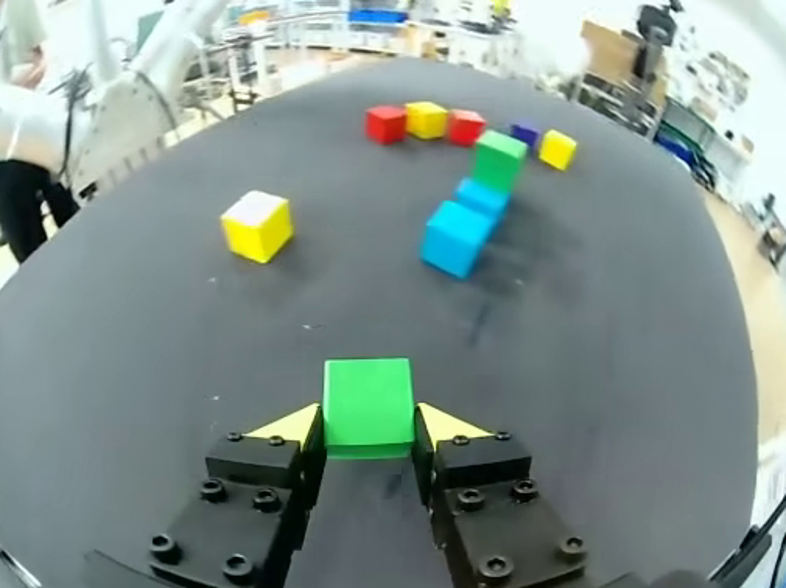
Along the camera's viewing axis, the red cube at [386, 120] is 280 mm out.
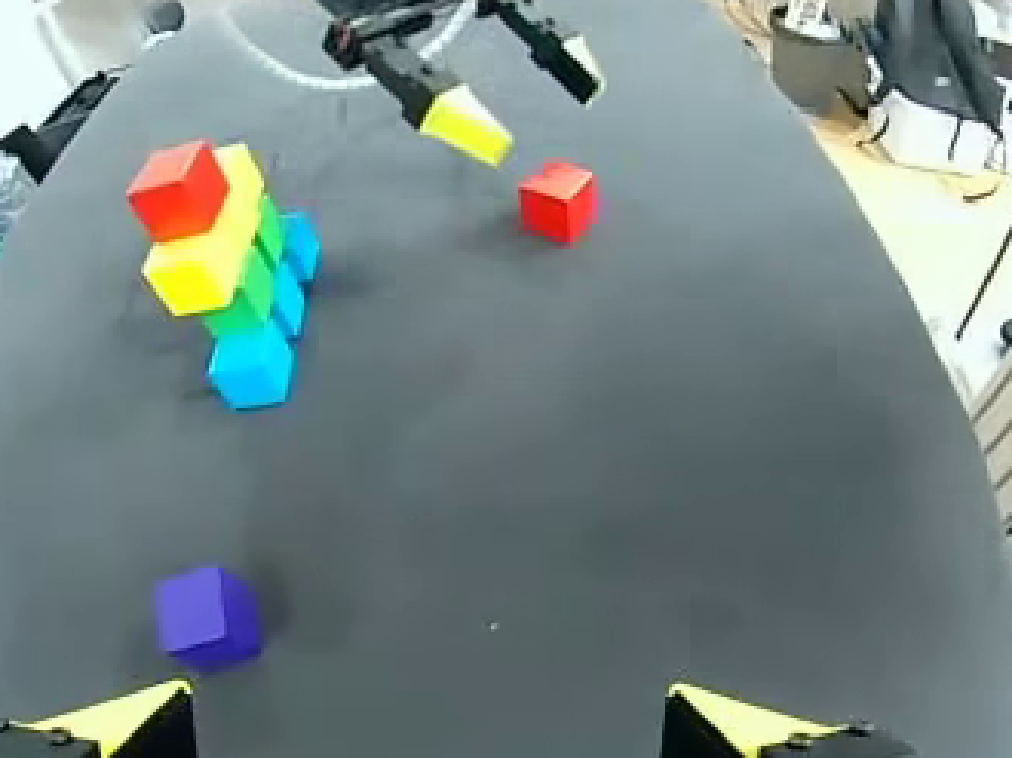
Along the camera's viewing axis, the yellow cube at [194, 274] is 252 mm out.
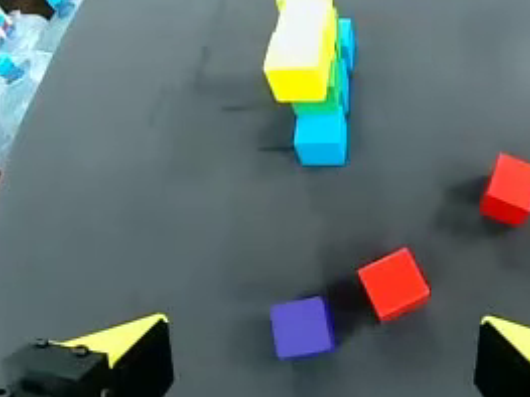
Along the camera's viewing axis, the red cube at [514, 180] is 239 mm out.
